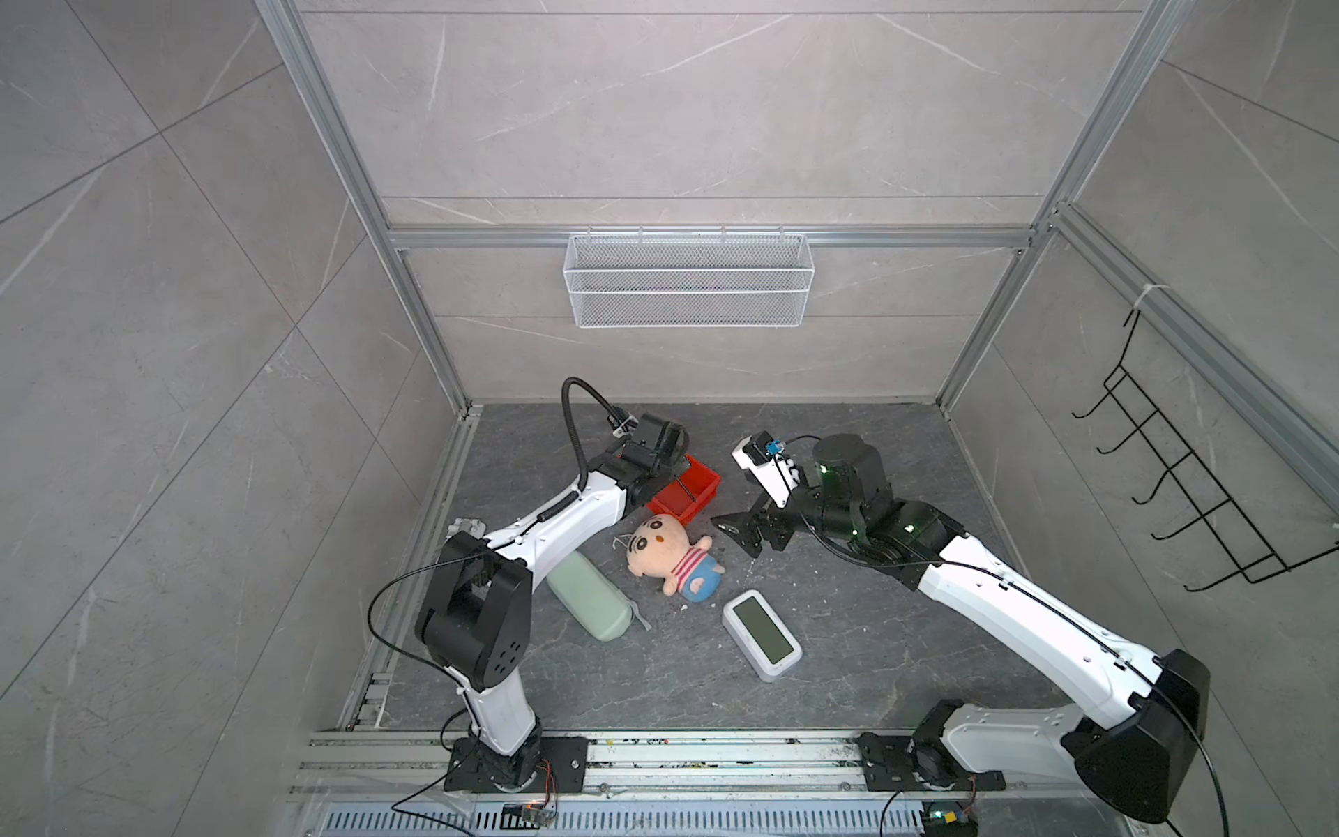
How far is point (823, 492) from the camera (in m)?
0.585
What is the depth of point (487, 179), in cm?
87.1
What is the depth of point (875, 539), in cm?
53.6
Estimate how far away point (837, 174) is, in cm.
86.4
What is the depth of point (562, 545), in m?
0.550
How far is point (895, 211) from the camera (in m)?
0.919
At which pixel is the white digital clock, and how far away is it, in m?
(772, 649), 0.817 m
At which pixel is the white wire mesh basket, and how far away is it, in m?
(749, 286), 0.904 m
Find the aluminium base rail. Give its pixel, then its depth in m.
(351, 783), 0.740 m
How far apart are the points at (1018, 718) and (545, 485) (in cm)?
87.0
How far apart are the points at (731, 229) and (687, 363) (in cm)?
33.9
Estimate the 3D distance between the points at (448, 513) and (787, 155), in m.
0.925
